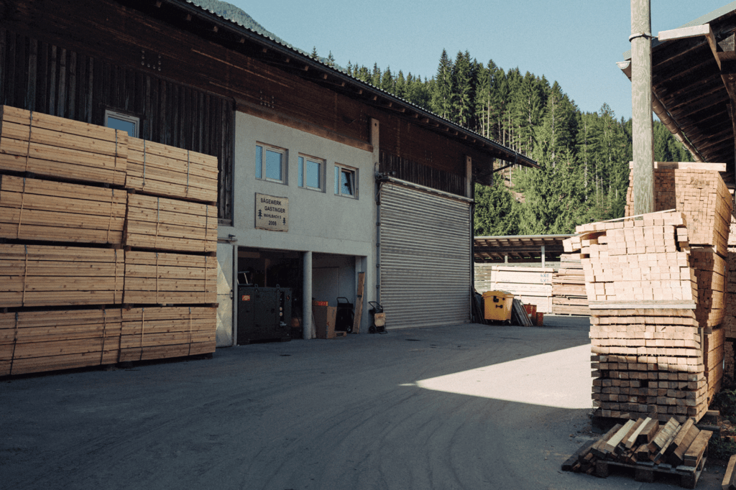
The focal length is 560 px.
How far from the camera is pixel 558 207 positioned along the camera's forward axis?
5088 centimetres

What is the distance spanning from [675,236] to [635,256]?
0.49m

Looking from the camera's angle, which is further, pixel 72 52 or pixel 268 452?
pixel 72 52

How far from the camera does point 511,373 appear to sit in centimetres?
1055

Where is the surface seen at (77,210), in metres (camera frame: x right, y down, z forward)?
(-5.11, -0.60, 9.88)

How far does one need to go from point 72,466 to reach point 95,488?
26.5 inches

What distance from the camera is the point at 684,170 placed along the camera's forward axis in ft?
26.3

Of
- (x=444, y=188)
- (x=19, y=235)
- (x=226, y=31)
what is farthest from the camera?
(x=444, y=188)

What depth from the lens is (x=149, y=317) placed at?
10859 mm

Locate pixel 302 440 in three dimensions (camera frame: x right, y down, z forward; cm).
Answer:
(-66, 198, 568)

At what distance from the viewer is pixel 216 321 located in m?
13.4

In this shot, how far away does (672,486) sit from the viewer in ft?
15.1

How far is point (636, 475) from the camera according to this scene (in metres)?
4.73

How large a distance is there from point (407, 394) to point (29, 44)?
9715 millimetres

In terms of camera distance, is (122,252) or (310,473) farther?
(122,252)

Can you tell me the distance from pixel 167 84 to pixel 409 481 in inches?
459

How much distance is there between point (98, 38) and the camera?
12.0 metres

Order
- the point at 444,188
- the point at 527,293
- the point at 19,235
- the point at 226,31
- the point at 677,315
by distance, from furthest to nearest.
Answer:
the point at 527,293, the point at 444,188, the point at 226,31, the point at 19,235, the point at 677,315

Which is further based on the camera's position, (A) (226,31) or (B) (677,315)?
(A) (226,31)

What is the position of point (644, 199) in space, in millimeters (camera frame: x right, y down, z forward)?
(3532, -583, 7164)

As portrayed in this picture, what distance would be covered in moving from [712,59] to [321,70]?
10009mm

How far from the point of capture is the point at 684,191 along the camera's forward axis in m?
7.85

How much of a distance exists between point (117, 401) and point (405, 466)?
14.1 feet
